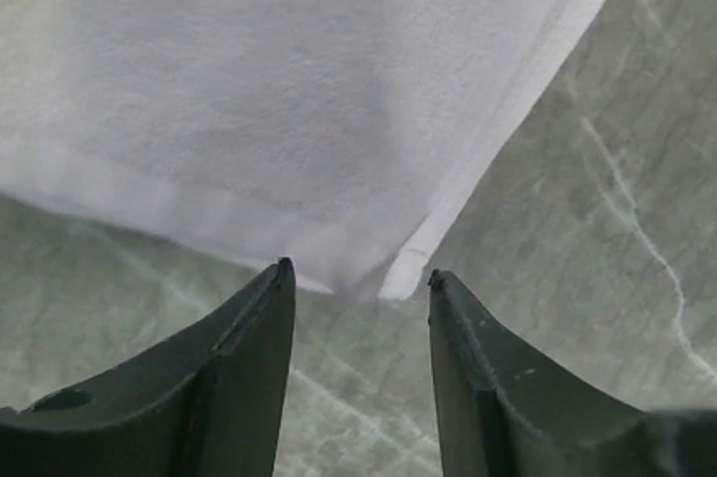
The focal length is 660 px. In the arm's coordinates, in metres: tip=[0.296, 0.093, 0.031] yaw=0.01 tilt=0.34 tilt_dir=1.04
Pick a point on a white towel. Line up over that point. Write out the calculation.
White towel: pixel (249, 29)
Where the gripper would land: (350, 227)
Gap right in the image ≈ -0.019 m
Gap up in the image ≈ 0.053 m
Image right, in the arm's axes = (cos(yaw), sin(yaw)) = (cos(0.01), sin(0.01)) = (1.000, 0.010)
Image up, in the arm's axes = (-sin(yaw), cos(yaw)) = (-0.010, 1.000)
Move = gap right × image right + gap up × image up = -0.019 × (1.000, 0.010) + 0.053 × (-0.010, 1.000) = (-0.020, 0.053) m
New position = tip + move = (0.296, 0.093) + (-0.020, 0.053) = (0.276, 0.146) m
Length of the move = √((-0.020)² + 0.053²) = 0.057 m
Already lined up (within 0.02 m)? 0.057 ≥ 0.02, so no
